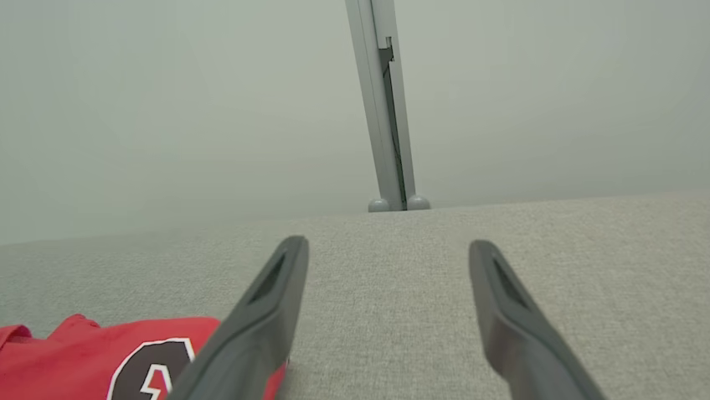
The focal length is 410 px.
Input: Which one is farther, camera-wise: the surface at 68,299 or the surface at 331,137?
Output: That's the surface at 331,137.
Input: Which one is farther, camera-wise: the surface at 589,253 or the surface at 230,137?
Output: That's the surface at 230,137.
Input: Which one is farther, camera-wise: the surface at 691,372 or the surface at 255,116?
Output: That's the surface at 255,116.
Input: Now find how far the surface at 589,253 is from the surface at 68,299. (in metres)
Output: The distance is about 0.434 m.
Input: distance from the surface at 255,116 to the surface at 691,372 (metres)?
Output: Around 0.656 m, point to point.
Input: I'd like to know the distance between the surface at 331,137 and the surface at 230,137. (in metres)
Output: They're about 0.179 m apart.
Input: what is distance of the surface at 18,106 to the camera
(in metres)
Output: 0.801 m or so.
